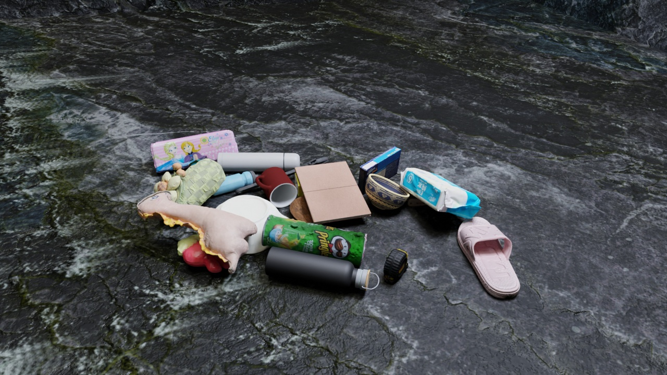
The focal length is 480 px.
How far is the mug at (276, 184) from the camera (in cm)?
120.2
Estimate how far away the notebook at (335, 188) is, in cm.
120.0
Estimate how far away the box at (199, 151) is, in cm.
136.3
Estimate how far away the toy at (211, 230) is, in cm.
100.1
